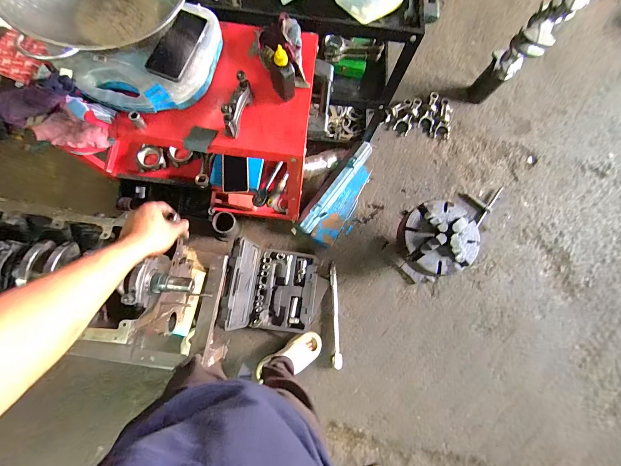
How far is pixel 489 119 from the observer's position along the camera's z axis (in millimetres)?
1560

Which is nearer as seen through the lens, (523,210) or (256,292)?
(256,292)

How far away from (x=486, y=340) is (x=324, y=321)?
2.440 ft

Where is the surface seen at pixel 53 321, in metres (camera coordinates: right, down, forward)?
(-0.272, 0.094, 0.314)

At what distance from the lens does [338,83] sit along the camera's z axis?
1.114 meters

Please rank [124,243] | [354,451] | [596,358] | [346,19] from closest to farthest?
[124,243] → [346,19] → [354,451] → [596,358]

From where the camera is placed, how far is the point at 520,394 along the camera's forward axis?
51.02 inches

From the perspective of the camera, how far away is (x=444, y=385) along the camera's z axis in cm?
129.1

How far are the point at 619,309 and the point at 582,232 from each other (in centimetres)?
40.3

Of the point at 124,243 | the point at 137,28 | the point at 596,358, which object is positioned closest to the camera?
the point at 124,243

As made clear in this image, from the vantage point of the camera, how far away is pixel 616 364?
137.0 cm

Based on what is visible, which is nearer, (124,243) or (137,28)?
(124,243)

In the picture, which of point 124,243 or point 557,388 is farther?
point 557,388

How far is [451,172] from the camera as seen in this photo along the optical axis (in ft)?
4.894

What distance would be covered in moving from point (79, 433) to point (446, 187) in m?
1.883

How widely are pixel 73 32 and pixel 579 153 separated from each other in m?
2.103

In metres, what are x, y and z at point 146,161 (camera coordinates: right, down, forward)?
(-0.561, -0.244, 1.013)

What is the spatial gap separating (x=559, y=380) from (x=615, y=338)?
1.237ft

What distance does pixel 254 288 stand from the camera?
1.262 m

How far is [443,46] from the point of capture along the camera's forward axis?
1.610m

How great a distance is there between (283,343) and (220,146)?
0.900 m

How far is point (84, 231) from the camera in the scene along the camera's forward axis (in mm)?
755

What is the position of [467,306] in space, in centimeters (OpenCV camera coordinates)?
(72.6, 34.1, 137.1)
